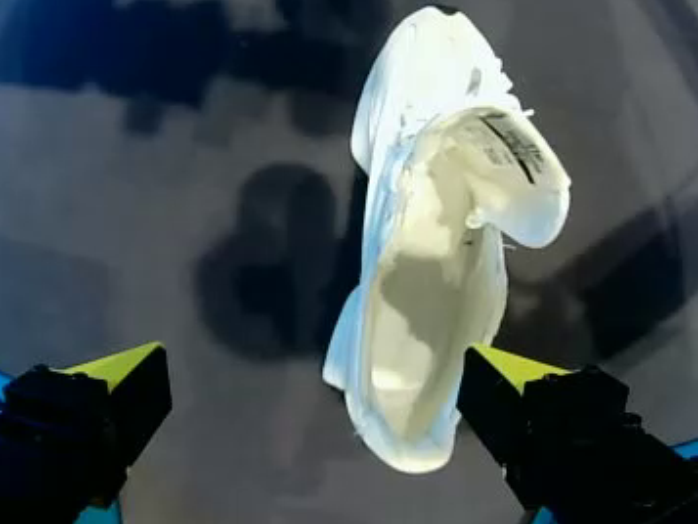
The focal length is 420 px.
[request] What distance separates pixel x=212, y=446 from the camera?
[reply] 312 millimeters
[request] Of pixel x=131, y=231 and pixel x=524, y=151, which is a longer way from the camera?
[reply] pixel x=131, y=231
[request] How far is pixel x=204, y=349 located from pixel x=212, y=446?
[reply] 90 millimeters
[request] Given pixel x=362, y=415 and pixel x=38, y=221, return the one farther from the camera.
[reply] pixel x=38, y=221
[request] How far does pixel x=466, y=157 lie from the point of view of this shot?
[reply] 204 millimeters
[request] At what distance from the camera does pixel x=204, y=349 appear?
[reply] 302 millimeters
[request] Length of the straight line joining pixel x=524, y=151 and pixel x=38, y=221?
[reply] 367 millimeters
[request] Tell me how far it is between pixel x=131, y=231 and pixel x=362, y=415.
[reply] 218 millimeters
